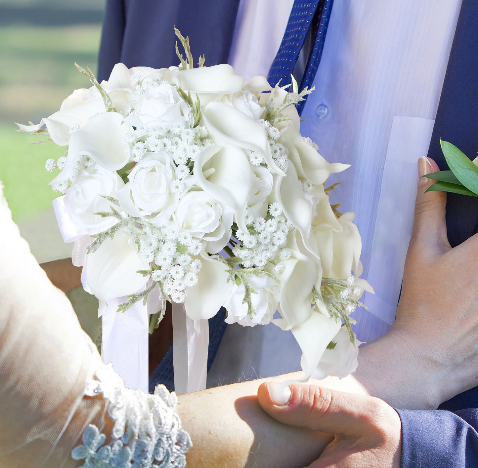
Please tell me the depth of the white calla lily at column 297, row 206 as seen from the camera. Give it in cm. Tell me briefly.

It's roughly 45.1cm from the lens.

